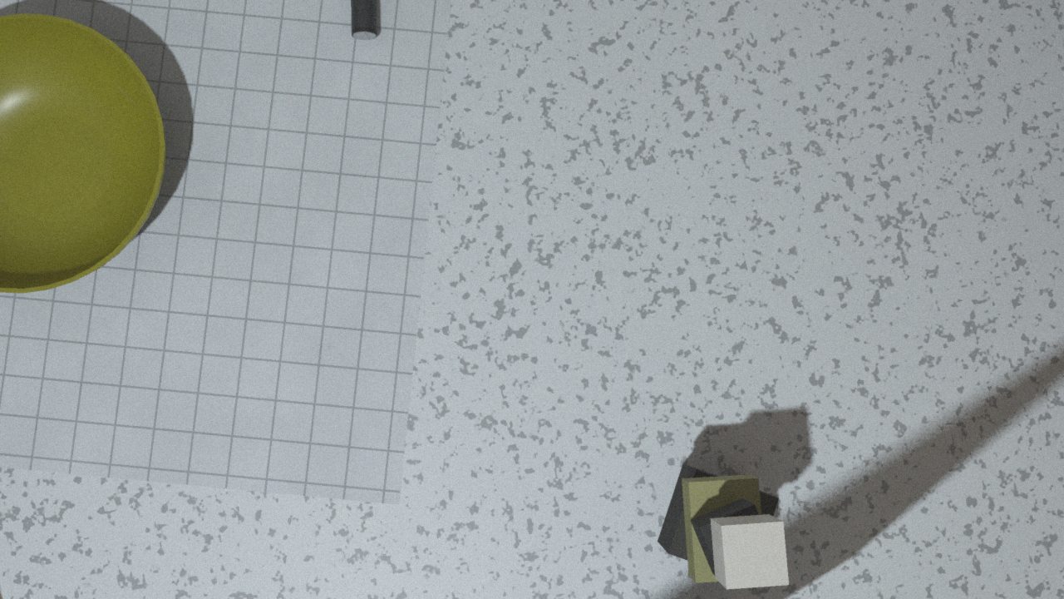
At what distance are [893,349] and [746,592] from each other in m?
0.198

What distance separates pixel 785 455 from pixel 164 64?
521mm

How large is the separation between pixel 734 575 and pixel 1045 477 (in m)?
0.294

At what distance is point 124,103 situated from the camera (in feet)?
2.382

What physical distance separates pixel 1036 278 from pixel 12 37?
2.395 feet

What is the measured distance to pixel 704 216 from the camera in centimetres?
73.7

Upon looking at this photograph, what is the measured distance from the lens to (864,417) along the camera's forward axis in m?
0.725

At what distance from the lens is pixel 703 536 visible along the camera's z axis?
0.599m

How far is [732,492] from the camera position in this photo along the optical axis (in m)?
0.636

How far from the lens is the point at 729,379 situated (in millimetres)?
727

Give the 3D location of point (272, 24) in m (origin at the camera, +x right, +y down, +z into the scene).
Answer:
(-0.187, -0.198, 0.748)

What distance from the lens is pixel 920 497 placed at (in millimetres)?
720

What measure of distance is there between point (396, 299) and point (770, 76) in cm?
31.1

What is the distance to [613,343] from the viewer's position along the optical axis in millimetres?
729

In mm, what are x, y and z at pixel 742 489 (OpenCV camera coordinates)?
(129, 116, 636)

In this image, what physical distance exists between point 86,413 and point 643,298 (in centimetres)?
39.7

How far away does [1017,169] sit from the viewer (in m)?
0.741

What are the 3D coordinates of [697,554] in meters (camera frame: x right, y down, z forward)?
(0.101, 0.155, 0.633)
